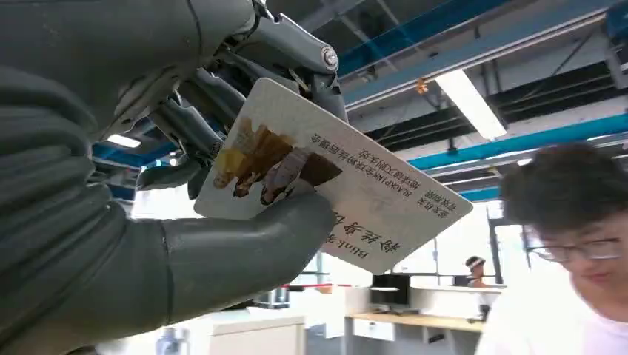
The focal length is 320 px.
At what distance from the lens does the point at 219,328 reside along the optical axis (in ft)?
1.579
